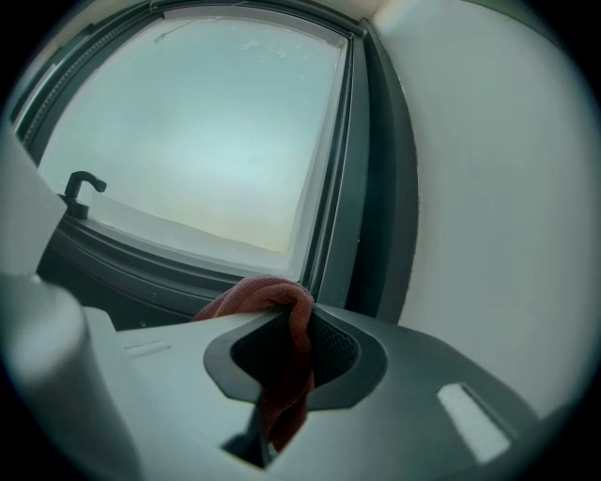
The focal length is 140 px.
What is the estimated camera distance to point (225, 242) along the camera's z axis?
17.2 centimetres

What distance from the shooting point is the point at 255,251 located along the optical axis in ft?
0.603

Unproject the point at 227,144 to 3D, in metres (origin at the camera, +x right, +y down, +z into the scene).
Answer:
(-0.104, -0.132, 0.173)

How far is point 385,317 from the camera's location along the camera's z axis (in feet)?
0.358

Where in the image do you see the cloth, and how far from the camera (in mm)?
(300, 323), 91 mm

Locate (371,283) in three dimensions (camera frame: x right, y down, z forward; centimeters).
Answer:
(6.5, 4.3, 11.8)

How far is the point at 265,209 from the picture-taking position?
0.627ft

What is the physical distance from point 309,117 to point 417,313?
327 mm

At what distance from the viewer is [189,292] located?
9.4cm

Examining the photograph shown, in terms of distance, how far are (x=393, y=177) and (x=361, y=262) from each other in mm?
94

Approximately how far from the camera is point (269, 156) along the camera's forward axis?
19.4 centimetres

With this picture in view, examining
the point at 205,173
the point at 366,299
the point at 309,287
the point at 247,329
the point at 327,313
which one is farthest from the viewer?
the point at 205,173

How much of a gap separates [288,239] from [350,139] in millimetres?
148

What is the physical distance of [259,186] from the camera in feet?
0.620

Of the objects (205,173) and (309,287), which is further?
(205,173)

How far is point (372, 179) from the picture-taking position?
139 mm

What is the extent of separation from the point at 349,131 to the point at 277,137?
116 millimetres
